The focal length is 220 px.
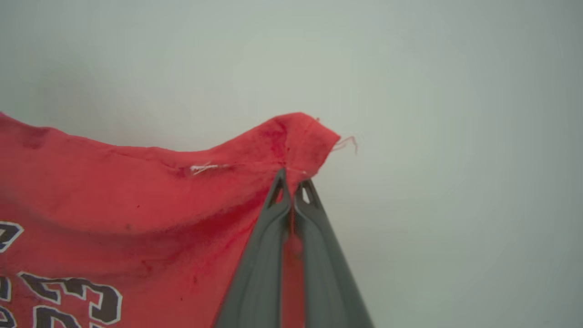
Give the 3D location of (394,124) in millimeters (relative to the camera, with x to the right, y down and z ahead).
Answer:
(104, -37, 220)

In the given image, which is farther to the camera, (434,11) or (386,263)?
(386,263)

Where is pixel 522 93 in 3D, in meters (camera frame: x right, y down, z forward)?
(0.236, -0.068, 0.214)

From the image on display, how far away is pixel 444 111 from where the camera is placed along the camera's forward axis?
211mm

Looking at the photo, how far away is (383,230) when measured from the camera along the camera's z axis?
25.3 centimetres

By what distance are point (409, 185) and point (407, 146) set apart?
43 millimetres

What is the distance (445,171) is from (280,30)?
0.229 meters

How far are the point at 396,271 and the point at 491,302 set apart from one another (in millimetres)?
120

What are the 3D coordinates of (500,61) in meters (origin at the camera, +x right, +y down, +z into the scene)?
(0.210, -0.100, 0.213)

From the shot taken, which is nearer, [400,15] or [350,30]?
[400,15]

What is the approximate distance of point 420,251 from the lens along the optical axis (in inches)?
9.99

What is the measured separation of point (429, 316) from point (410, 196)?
178 millimetres

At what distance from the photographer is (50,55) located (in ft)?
0.864

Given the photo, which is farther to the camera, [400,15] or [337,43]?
[337,43]

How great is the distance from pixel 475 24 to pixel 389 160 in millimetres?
150

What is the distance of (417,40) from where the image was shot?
0.715 ft

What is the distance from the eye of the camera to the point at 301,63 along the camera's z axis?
237 mm

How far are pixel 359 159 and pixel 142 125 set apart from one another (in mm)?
261

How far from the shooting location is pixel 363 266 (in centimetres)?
27.4

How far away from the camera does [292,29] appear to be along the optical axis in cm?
24.9

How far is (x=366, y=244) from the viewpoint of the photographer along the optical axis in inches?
10.32
